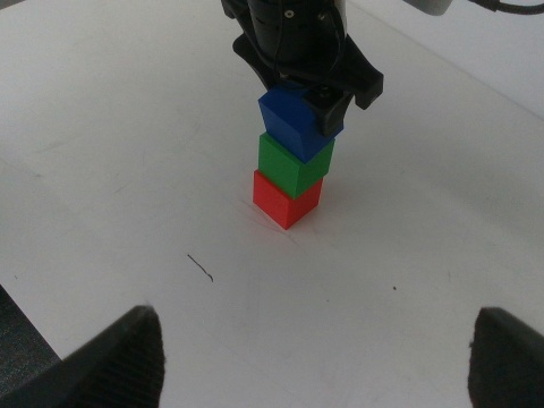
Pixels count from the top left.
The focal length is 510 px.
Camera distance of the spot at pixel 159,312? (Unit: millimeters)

Approx. 456 mm

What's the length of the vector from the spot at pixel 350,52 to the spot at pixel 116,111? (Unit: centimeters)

Approx. 34.9 cm

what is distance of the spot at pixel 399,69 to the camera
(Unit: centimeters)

Approx. 69.3 cm

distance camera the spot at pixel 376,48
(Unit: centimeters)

Approx. 71.8 cm

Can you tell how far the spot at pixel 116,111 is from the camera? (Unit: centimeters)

Approx. 60.3 cm

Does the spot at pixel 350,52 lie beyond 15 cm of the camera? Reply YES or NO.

YES

